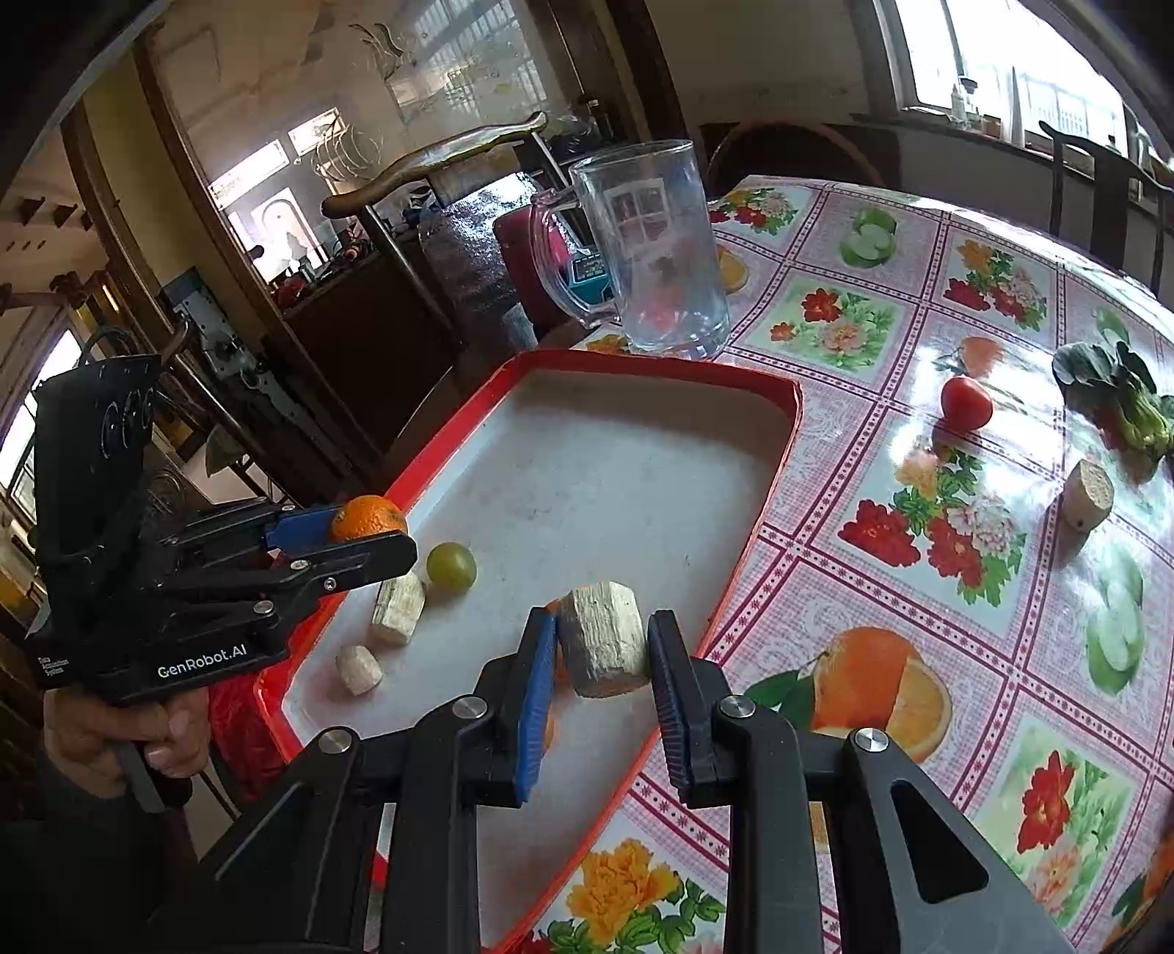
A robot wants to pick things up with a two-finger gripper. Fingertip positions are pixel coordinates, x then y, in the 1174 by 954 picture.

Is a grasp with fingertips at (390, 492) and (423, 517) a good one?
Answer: No

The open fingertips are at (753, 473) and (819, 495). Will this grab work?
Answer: Yes

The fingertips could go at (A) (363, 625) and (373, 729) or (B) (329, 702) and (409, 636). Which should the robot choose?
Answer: A

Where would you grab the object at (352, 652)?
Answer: [[360, 641], [376, 710]]

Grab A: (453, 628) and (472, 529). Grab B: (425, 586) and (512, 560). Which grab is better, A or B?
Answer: A

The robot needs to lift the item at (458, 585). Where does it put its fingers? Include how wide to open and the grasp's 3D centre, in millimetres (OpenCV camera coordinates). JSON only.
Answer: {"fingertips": [[457, 629], [463, 530]], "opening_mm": 63, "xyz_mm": [-74, 38, 232]}

